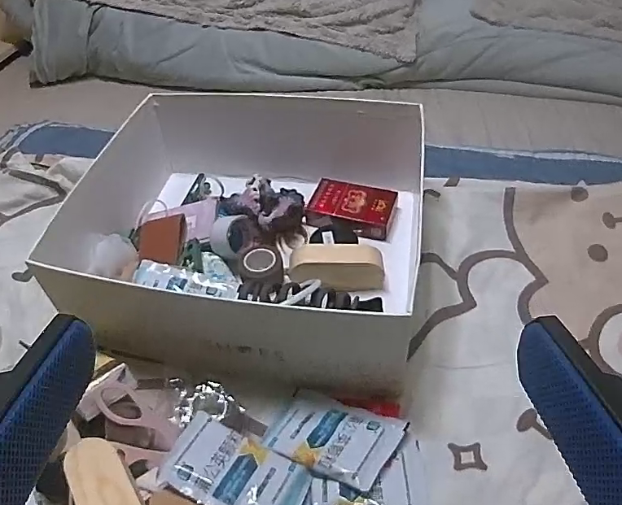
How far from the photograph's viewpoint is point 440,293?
0.456m

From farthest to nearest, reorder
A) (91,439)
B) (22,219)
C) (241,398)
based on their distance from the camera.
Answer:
(22,219), (241,398), (91,439)

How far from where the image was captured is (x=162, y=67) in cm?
80.4

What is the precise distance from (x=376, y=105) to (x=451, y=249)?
16.6 centimetres

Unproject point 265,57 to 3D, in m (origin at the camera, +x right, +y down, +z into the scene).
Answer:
(-0.076, -0.325, 0.795)

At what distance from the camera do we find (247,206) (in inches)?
19.30

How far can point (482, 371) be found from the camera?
15.84 inches

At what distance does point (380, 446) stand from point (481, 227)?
0.274 meters

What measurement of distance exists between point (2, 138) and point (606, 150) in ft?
3.081

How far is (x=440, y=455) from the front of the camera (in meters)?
0.351

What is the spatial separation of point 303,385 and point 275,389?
2.3cm

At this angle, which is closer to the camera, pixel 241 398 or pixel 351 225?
pixel 241 398

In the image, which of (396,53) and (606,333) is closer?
(606,333)

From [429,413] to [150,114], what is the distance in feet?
1.398

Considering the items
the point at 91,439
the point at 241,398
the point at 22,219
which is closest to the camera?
the point at 91,439

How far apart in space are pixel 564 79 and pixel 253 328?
69.9 cm

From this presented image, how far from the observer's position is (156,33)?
79.0 cm

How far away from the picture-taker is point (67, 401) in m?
0.096

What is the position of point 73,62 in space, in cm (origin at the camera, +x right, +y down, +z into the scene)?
(-44.4, -33.9, 80.9)

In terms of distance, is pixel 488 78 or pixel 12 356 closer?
pixel 12 356

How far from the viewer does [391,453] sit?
338 mm

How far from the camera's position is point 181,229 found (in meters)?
0.499

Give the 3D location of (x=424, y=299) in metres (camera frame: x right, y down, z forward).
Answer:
(0.103, 0.045, 0.453)
